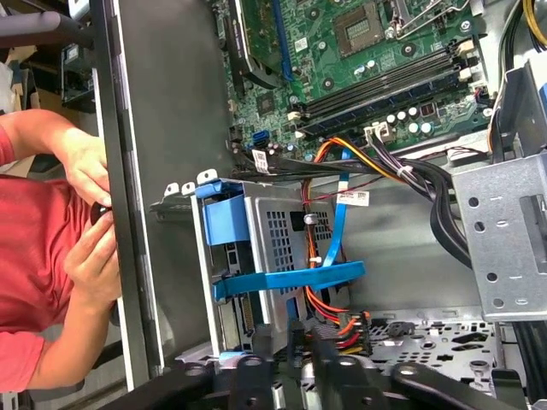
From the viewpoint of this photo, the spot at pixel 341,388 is 9.6 centimeters away.
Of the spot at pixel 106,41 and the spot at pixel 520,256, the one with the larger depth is the spot at pixel 106,41.
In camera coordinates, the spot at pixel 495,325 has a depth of 24.5 centimeters.
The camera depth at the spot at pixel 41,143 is 62.6 centimeters.
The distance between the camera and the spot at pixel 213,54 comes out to 38.8 centimeters.
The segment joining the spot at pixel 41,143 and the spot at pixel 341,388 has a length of 71.7 centimeters.
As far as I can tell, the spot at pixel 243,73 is 29.9 centimeters from the camera.
